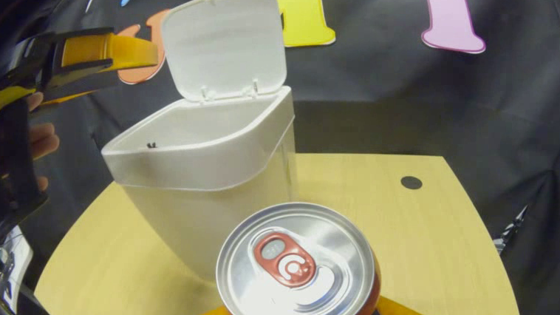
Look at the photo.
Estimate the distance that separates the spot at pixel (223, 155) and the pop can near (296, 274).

12.6 centimetres

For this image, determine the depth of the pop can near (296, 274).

8.1 centimetres

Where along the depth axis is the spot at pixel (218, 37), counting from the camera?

28.9 centimetres

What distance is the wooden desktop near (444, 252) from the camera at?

31.0 centimetres

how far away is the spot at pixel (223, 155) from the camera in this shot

18.3 centimetres

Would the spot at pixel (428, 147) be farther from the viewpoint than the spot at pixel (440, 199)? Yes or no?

Yes

